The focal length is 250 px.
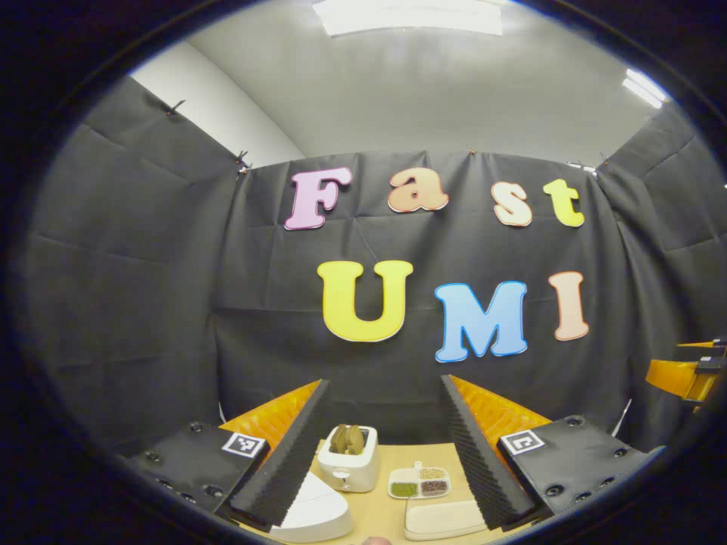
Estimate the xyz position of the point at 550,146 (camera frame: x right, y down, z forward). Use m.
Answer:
(1.972, -1.577, 1.659)

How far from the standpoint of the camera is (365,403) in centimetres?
79.8

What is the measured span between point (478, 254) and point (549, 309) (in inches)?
15.03

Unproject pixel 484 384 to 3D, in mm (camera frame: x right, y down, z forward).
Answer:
(441, 476, 725)

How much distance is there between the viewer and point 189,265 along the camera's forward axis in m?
0.84

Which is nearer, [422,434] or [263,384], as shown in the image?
[422,434]

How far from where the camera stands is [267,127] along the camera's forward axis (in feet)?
6.23

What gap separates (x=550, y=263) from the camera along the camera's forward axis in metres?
0.75

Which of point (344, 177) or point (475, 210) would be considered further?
point (344, 177)

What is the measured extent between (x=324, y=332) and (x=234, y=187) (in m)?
0.97

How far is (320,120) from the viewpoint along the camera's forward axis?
2015 millimetres

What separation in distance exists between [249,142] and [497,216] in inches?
81.40

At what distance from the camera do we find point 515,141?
5.939 ft

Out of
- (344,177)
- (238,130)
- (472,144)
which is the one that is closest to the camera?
(344,177)

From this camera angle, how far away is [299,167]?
1.08m

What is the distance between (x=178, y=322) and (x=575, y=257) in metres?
1.66

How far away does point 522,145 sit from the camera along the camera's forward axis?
1.82 metres
